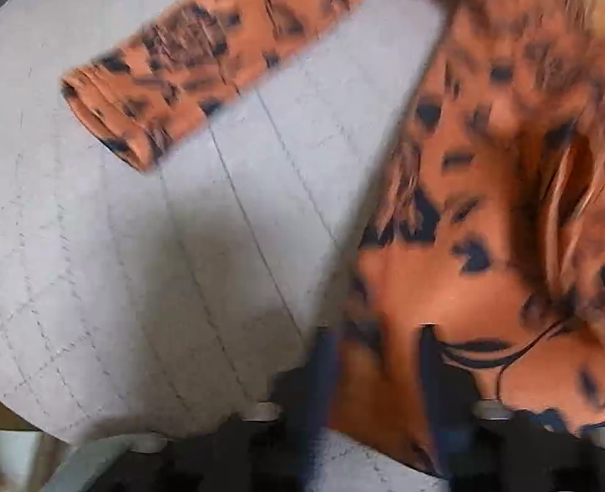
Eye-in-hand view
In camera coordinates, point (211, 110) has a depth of 236 mm.
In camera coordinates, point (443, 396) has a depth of 81 mm.
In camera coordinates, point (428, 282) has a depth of 165 mm.
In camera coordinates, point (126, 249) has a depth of 198 mm.
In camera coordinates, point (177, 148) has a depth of 225 mm.
